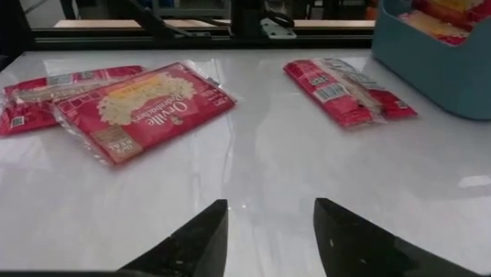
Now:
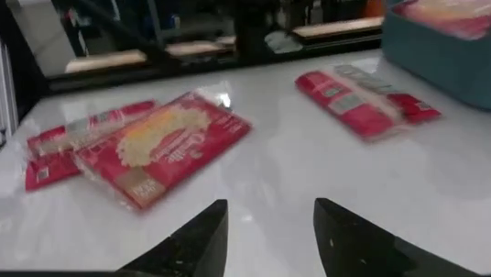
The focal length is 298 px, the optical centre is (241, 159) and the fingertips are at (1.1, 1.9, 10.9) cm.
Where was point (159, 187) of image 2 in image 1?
[136, 146]
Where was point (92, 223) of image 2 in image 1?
[63, 175]
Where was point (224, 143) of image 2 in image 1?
[207, 114]
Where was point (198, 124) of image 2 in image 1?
[183, 93]
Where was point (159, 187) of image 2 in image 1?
[137, 147]
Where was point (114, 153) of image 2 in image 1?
[94, 109]
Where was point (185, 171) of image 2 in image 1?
[164, 136]
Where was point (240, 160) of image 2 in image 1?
[221, 132]
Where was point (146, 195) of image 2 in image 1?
[122, 152]
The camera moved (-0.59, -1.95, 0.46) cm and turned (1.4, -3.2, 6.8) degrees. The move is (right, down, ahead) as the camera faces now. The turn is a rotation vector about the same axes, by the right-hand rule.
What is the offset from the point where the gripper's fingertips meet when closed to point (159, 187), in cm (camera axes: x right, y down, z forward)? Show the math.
Match in image 1: (136, 146)
Lens distortion: small
Corrected for the turn = (136, 146) rotated by (-1.4, 3.2, -6.8) degrees = (154, 165)
Disparity in y = 165 - 187 = -22 px
Pixels from centre = 165 - 159 = 6 px
Depth = (focal length * move down - pixels from centre * move ahead) / disparity = (298 * (-1.95) - 6 * 0.46) / (-22) = (-581.1 - 2.76) / (-22) = -583.86 / (-22) = 26.5 cm
Right of the camera = (x - centre x) * depth / focal length = (159 - 241) * 26.5 / 298 = -7.3 cm
Down from the camera = (y - centre y) * depth / focal length = (187 - 159) * 26.5 / 298 = 2.5 cm
From the fingertips = (right, down, depth) - fingertips = (-7.3, 2.5, 26.5) - (1.1, 1.9, 10.9) = (-8.4, 0.6, 15.6) cm
Would the fingertips close on that exact spot? no
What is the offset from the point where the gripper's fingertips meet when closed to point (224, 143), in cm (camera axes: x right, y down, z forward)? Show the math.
Match in image 1: (207, 114)
Lens distortion: small
Corrected for the turn = (207, 114) rotated by (-1.4, 3.2, -6.8) degrees = (219, 125)
Disparity in y = 125 - 143 = -18 px
Pixels from centre = 125 - 159 = -34 px
Depth = (focal length * move down - pixels from centre * move ahead) / disparity = (298 * (-1.95) - (-34) * 0.46) / (-18) = (-581.1 - (-15.64)) / (-18) = -565.46 / (-18) = 31.4 cm
Right of the camera = (x - centre x) * depth / focal length = (224 - 241) * 31.4 / 298 = -1.8 cm
Down from the camera = (y - centre y) * depth / focal length = (143 - 159) * 31.4 / 298 = -1.7 cm
From the fingertips = (right, down, depth) - fingertips = (-1.8, -1.7, 31.4) - (1.1, 1.9, 10.9) = (-2.9, -3.6, 20.5) cm
Would the fingertips close on that exact spot? no
